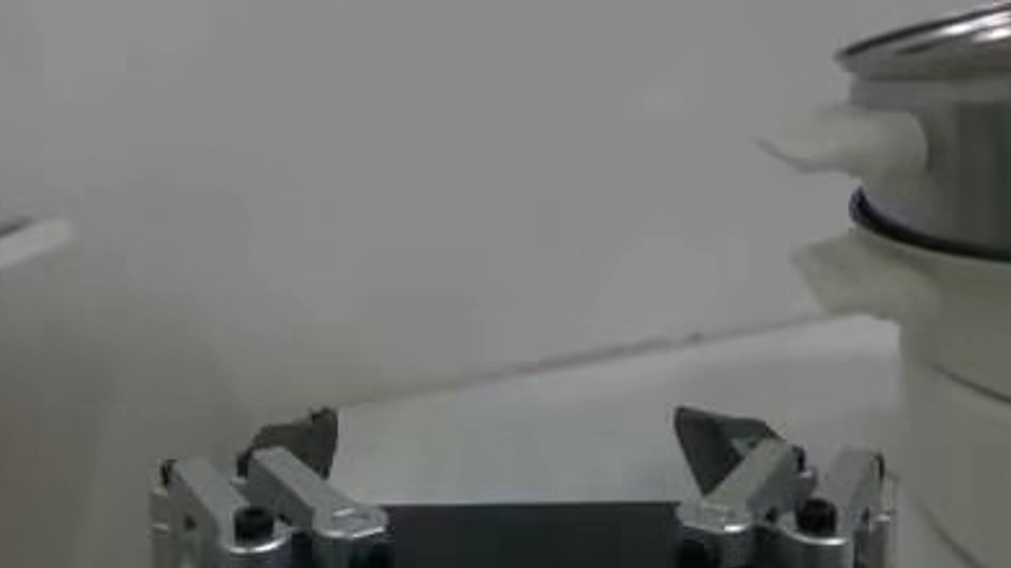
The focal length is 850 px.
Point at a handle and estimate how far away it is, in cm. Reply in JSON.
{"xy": [865, 143], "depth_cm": 31.9}
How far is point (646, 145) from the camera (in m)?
0.656
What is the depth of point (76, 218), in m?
0.724
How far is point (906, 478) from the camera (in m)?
0.406
